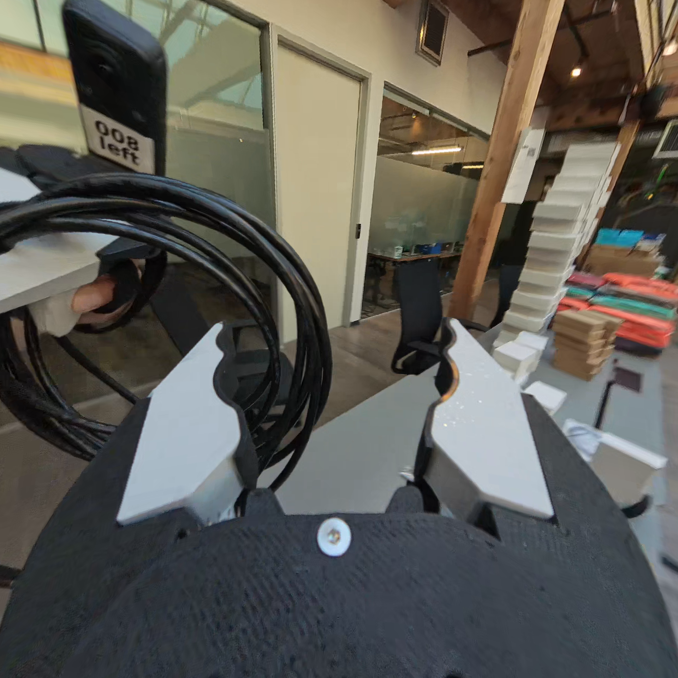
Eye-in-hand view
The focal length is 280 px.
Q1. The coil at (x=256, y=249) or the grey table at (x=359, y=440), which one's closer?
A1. coil

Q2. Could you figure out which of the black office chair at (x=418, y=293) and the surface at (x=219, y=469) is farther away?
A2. black office chair at (x=418, y=293)

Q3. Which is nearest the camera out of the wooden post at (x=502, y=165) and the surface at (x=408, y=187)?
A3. wooden post at (x=502, y=165)

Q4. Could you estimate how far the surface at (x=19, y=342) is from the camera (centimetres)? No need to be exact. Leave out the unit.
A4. 15

